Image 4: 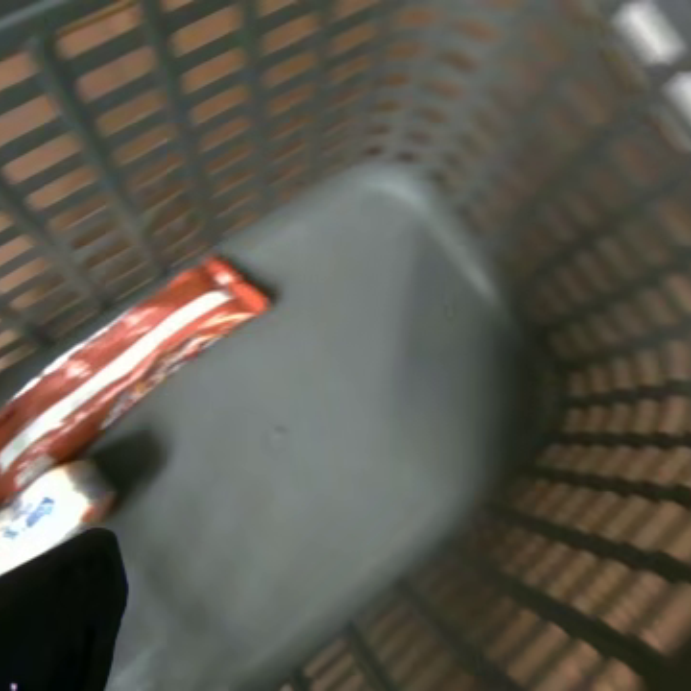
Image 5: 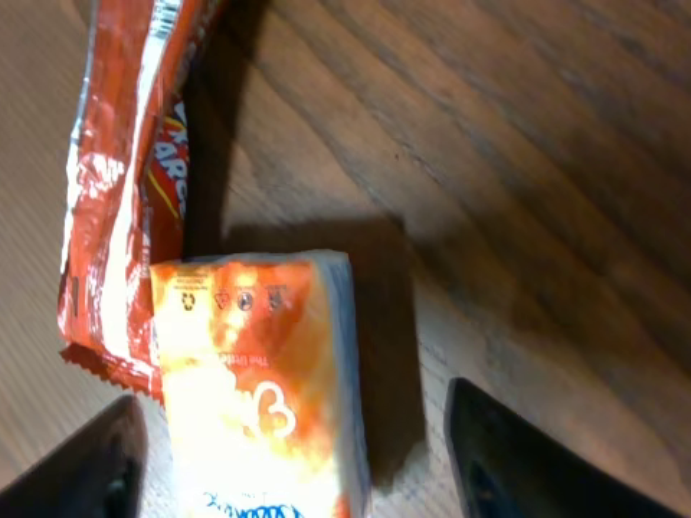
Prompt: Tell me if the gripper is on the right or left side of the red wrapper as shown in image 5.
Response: right

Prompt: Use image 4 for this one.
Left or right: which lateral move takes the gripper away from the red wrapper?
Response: right

